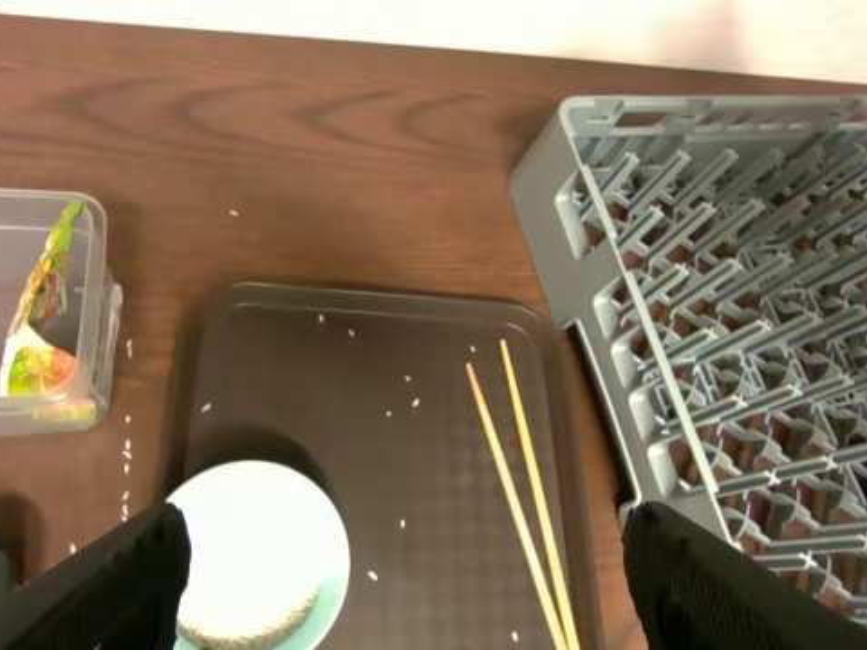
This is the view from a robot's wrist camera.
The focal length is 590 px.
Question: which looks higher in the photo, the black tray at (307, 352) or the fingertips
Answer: The black tray at (307, 352).

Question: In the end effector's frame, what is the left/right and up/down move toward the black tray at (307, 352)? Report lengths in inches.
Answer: Left: 3.1 in and down: 5.6 in.

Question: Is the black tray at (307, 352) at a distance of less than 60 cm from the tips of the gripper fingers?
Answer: Yes.

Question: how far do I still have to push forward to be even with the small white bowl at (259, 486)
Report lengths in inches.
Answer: About 8.4 in.

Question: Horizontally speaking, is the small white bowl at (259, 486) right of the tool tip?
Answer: No.

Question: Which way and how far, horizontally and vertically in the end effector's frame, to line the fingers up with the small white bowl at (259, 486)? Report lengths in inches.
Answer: Left: 3.7 in and down: 7.1 in.

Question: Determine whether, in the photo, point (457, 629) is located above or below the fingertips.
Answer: Below.

